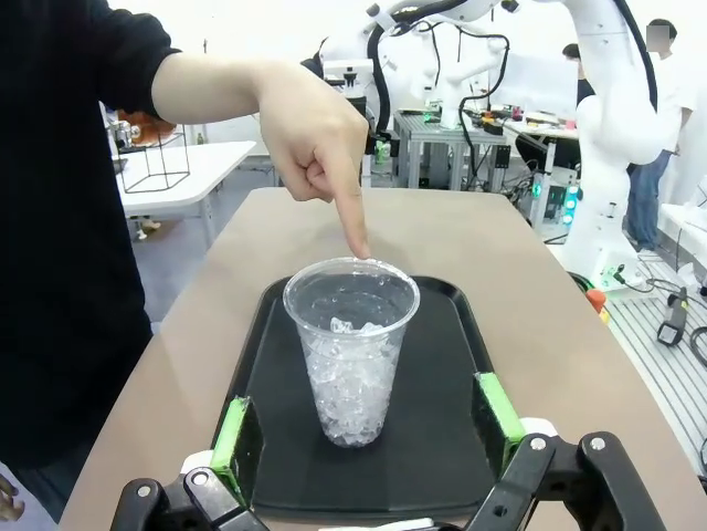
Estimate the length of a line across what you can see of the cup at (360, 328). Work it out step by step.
Actual size ≈ 13.1 cm
Endpoints: (339, 258), (386, 411)
Size in the image = √((386 − 339)² + (411 − 258)²) = 160 px
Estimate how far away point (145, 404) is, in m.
0.356
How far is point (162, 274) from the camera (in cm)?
227.2
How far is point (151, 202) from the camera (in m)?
0.807
